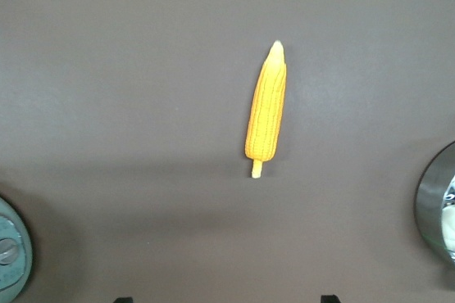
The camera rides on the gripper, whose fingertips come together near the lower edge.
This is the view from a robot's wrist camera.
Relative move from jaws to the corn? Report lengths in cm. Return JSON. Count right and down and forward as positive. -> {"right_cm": 4.2, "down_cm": -15.1, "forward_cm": 33.4}
